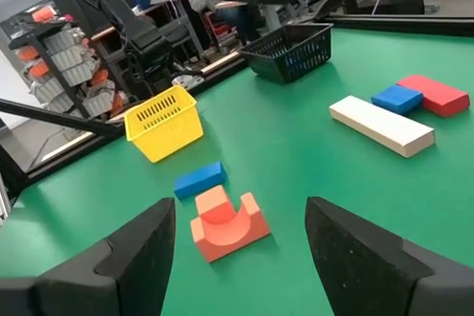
Prompt: If y coordinates were measured upward from the bottom edge of the photo, which of the small blue block at <207, 177> or the orange-red block at <227, 229> would have the larger y?
Options: the orange-red block | the small blue block
Response: the small blue block

Prompt: After a quarter turn clockwise of the image, which of the orange-red block at <227, 229> or the small blue block at <207, 177> lies closer to the right edge?
Options: the small blue block | the orange-red block
Response: the small blue block

